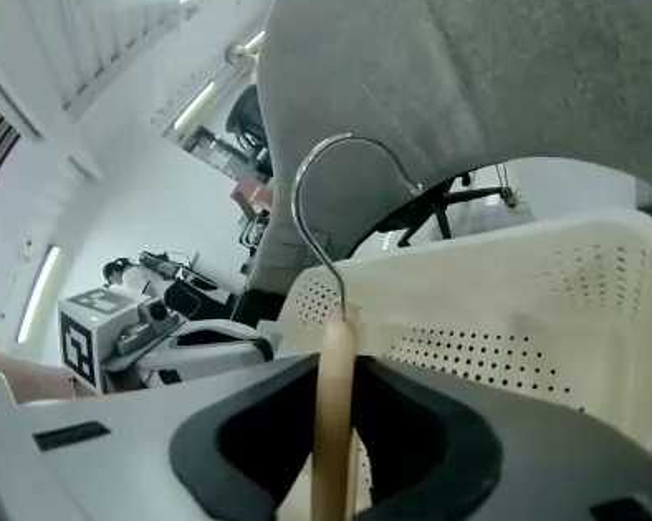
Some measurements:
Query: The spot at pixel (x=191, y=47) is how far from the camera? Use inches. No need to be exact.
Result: About 109 in
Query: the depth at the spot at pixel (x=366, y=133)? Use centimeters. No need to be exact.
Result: About 24 cm
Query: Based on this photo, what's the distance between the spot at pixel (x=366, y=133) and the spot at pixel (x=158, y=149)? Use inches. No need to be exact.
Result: About 159 in
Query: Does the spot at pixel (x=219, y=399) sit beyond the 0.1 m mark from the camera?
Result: No
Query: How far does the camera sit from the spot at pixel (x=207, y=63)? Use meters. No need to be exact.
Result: About 3.59 m
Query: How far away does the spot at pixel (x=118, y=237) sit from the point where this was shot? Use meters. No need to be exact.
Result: About 2.77 m
